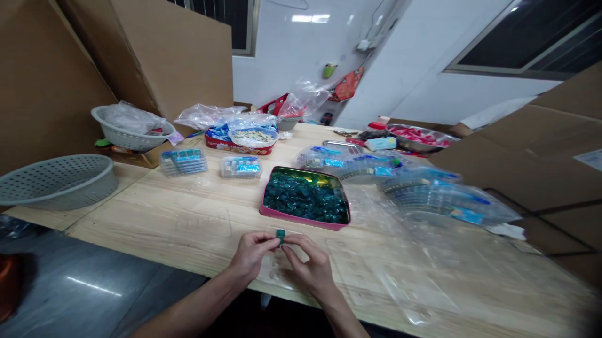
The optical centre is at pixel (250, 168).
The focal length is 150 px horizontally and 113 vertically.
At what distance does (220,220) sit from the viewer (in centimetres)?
41.5

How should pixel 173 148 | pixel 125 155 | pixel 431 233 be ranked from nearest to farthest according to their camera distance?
pixel 431 233
pixel 125 155
pixel 173 148

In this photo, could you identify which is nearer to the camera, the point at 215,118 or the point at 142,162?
the point at 142,162

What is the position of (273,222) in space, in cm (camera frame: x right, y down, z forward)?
(6.4, 20.3, 41.7)

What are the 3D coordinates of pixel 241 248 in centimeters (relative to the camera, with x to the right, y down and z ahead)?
(-1.8, 20.3, 28.2)

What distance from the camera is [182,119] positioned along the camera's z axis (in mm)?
711

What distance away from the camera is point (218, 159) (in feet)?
2.12

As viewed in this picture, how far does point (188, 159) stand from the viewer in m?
0.53

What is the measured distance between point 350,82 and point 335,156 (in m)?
1.47

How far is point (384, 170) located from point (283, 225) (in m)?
0.45

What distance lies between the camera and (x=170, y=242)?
14.28 inches

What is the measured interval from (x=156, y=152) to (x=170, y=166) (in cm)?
13.3

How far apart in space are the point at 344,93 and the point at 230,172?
1663 millimetres

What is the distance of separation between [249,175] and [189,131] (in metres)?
0.55

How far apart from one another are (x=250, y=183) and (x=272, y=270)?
32.6cm

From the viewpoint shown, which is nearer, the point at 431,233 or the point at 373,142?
the point at 431,233

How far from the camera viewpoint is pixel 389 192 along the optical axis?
1.769ft

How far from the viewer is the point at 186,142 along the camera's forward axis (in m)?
0.78

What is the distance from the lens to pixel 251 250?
0.27 metres

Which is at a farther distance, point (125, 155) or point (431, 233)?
point (125, 155)

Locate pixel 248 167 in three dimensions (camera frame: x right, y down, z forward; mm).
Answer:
(-7, -8, 549)

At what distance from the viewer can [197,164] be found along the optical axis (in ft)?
1.82

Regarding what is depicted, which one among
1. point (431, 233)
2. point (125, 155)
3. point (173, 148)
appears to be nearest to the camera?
point (431, 233)
